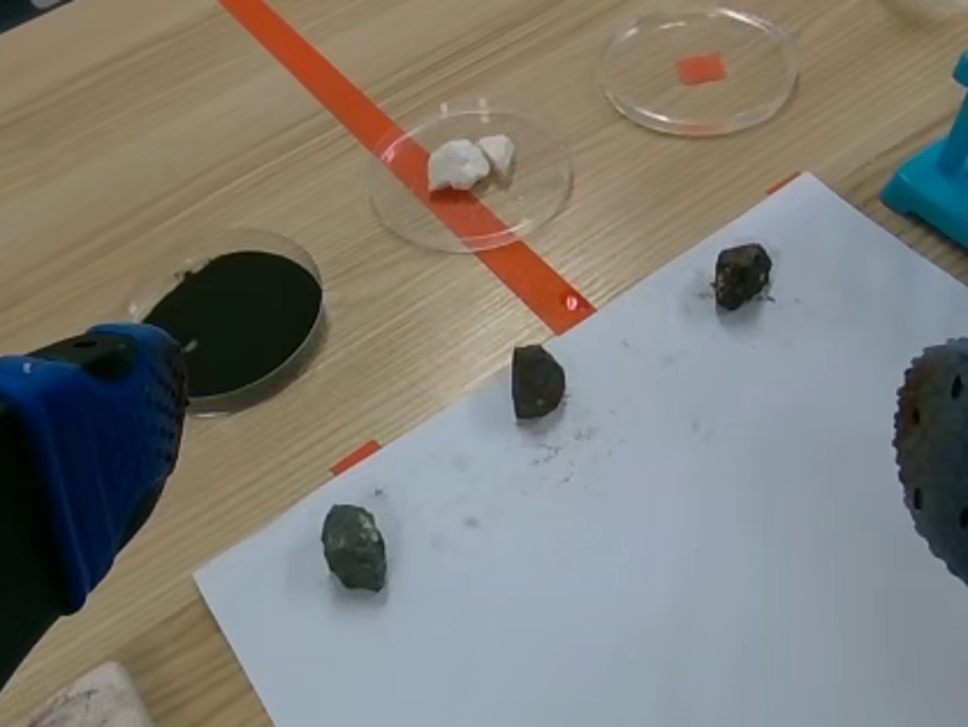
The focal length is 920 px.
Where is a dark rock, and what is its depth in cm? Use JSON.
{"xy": [350, 533], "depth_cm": 29.7}
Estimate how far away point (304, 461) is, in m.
0.339
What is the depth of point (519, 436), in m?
0.333
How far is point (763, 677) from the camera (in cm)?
27.5
